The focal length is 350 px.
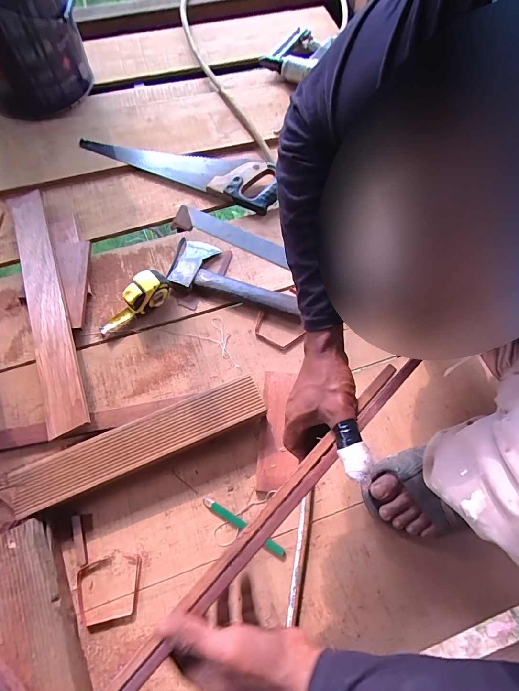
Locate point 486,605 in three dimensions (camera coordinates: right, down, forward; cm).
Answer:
(31.6, 36.2, 49.3)

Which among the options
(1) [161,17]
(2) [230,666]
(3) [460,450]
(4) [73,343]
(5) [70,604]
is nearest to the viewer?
(2) [230,666]

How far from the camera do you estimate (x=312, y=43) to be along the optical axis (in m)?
1.003

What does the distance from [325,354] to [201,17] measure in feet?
3.843

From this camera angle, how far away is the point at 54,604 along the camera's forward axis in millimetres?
448

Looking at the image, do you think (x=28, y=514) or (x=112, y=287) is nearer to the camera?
(x=28, y=514)

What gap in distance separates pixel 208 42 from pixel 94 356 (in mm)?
945

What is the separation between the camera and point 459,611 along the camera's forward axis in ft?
1.608

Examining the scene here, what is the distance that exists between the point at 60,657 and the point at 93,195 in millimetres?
781

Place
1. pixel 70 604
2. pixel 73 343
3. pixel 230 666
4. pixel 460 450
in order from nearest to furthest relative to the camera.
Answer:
pixel 230 666
pixel 460 450
pixel 70 604
pixel 73 343

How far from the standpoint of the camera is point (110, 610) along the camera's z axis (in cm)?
47.7

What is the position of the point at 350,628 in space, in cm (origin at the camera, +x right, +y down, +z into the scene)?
(12.4, 38.4, 47.8)

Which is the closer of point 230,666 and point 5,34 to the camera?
point 230,666

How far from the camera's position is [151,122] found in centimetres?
82.2

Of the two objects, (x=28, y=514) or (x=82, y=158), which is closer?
(x=28, y=514)

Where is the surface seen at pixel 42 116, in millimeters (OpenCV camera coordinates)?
(-540, -570, 869)

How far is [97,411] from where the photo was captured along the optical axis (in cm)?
57.0

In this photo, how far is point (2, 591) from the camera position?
0.450 meters

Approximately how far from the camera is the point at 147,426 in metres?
0.521

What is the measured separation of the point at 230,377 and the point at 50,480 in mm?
305

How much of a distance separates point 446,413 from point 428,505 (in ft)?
0.559

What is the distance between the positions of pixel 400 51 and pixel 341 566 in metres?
0.579

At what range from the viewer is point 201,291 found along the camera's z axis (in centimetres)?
65.6
